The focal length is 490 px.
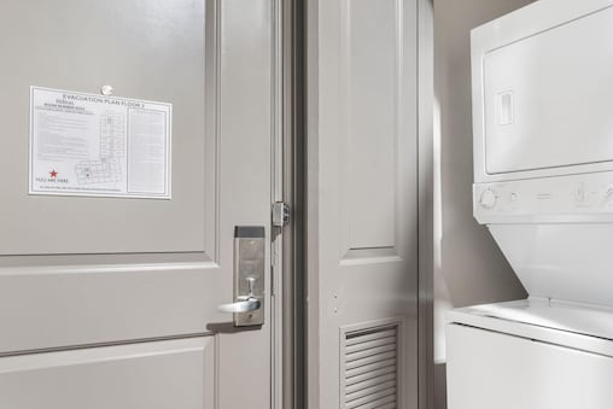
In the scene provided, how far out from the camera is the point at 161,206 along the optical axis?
1.23 meters

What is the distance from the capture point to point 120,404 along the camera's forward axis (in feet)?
3.81

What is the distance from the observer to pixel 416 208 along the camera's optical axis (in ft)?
5.13

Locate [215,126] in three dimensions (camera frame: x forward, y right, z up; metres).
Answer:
(1.29, -0.24, 0.21)

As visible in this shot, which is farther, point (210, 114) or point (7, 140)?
point (210, 114)

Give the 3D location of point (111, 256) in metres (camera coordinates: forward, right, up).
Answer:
(1.17, -0.47, -0.12)

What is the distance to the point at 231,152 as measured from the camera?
1306 mm

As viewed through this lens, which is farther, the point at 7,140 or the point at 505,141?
the point at 505,141

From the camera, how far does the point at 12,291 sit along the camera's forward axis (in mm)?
1061

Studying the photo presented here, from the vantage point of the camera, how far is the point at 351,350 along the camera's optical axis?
1371mm

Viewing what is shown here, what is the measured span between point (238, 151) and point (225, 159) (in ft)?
0.15

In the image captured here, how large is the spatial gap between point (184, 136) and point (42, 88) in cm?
32

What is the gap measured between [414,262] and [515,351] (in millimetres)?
457

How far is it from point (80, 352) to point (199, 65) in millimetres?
762

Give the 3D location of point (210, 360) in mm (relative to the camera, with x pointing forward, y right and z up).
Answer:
(1270, -251, -409)

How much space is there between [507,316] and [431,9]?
1.02m

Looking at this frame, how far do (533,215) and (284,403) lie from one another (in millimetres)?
867

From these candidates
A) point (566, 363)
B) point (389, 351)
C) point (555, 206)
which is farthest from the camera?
point (389, 351)

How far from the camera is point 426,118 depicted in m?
1.59

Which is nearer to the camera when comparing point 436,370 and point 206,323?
point 206,323

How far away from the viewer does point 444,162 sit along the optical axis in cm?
168

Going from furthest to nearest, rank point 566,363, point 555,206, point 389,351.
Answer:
point 389,351, point 555,206, point 566,363

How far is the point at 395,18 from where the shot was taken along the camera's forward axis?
5.00 ft
